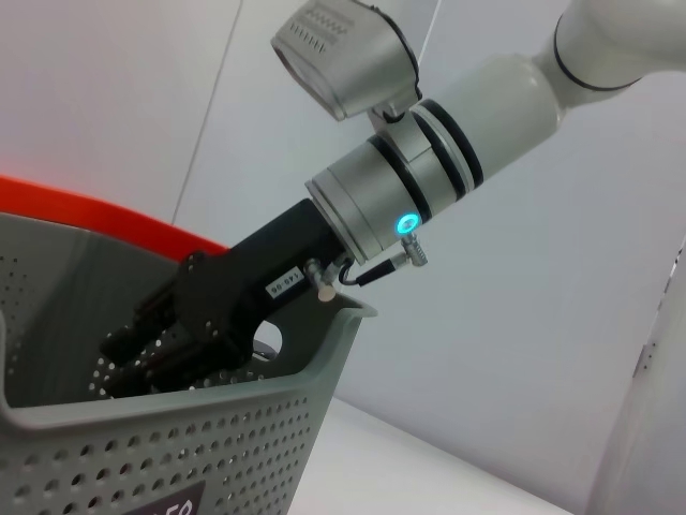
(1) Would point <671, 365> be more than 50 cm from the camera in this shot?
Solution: yes
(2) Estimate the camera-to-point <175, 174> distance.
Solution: 56.2 cm
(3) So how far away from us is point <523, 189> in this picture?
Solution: 82.3 cm
